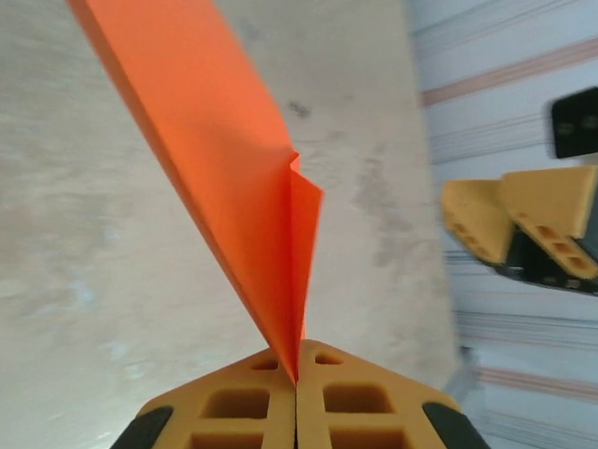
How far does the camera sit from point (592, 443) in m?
0.65

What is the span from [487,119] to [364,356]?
431 mm

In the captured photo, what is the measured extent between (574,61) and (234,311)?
581 millimetres

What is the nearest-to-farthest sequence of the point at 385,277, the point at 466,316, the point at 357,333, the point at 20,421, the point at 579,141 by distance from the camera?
the point at 20,421 → the point at 579,141 → the point at 357,333 → the point at 385,277 → the point at 466,316

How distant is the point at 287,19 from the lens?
16.55 inches

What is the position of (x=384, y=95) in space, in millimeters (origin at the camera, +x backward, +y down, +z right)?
(-566, -187, 123)

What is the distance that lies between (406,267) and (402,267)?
0.044 ft

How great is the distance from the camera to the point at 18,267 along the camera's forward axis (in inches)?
8.89

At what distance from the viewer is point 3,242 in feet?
0.73

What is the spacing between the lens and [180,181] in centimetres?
6.1

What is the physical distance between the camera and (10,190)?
225 millimetres

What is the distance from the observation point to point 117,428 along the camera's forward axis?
0.857 ft

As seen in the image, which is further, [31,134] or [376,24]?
[376,24]

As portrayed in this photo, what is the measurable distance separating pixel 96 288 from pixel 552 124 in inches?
12.94

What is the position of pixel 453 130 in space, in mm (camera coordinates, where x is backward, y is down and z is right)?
(-673, -162, 266)

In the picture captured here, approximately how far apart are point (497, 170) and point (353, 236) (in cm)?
32.2

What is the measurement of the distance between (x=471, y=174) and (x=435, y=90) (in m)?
0.16

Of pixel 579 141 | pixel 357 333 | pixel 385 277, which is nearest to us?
pixel 579 141

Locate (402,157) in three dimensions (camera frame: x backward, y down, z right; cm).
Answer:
(-59.3, -10.1, 15.6)

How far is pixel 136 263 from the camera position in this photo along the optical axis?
0.28 m

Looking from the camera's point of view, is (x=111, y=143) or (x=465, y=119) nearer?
(x=111, y=143)

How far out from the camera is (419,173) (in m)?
0.63

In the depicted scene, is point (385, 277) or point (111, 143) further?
point (385, 277)
